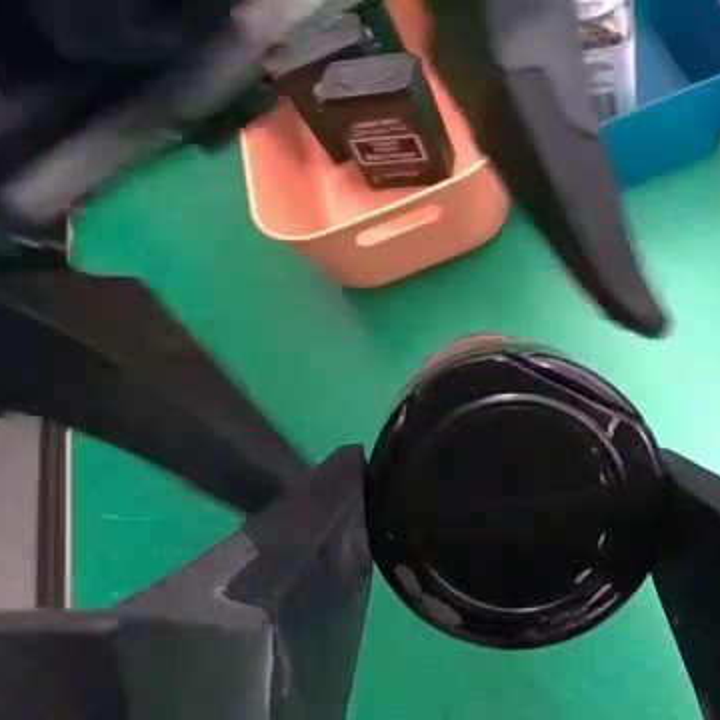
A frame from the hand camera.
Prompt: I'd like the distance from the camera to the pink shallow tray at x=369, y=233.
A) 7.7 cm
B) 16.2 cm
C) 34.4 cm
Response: C

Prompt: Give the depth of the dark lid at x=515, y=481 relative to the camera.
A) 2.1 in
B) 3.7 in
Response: B

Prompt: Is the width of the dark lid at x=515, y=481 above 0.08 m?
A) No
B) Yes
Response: A

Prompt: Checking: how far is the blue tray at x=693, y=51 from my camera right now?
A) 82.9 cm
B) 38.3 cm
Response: B

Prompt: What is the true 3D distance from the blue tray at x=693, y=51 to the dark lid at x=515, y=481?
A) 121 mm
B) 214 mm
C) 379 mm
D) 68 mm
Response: C

